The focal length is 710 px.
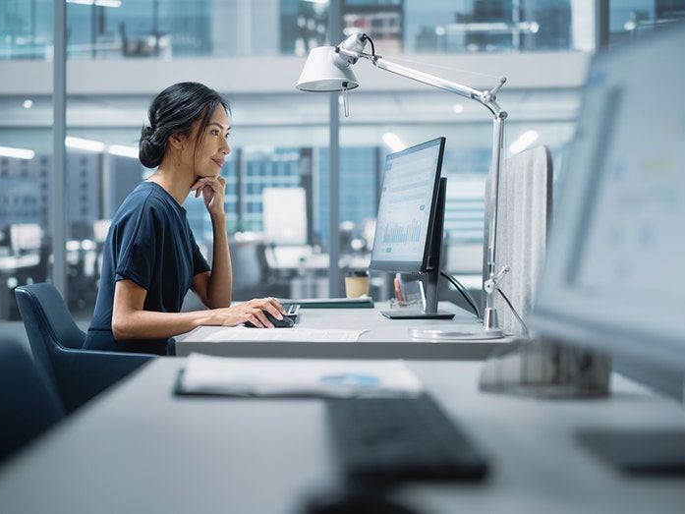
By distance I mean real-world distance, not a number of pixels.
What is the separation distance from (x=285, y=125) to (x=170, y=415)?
340 centimetres

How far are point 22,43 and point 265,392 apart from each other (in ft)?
13.2

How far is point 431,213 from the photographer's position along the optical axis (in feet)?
6.24

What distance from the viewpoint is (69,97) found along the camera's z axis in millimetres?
4240

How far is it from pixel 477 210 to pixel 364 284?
106cm

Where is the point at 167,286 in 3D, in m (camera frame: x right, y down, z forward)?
(-0.52, 0.09, 2.15)

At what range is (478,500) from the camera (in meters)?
0.57

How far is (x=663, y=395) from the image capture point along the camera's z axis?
1.01 m

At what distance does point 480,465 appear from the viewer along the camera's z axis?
0.61 m

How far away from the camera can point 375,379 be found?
3.30 ft

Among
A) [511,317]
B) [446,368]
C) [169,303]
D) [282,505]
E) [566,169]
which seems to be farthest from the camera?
[169,303]

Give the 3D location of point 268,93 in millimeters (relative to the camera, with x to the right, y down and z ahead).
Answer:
(-433, -960, 4198)

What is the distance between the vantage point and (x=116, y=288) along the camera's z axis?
1.95m

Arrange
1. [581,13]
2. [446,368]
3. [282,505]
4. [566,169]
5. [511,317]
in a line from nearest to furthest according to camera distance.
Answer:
[282,505] → [566,169] → [446,368] → [511,317] → [581,13]

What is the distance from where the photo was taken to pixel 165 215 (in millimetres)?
2069

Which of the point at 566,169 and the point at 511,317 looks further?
the point at 511,317

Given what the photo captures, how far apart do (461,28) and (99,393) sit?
300 centimetres

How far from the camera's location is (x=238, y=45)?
13.8 ft

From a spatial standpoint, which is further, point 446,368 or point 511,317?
point 511,317

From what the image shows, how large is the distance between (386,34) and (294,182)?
1.00 meters

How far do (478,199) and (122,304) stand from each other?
2.18 m

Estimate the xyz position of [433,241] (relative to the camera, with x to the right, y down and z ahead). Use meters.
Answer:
(0.26, -0.04, 1.99)

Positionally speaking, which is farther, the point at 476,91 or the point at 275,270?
the point at 275,270
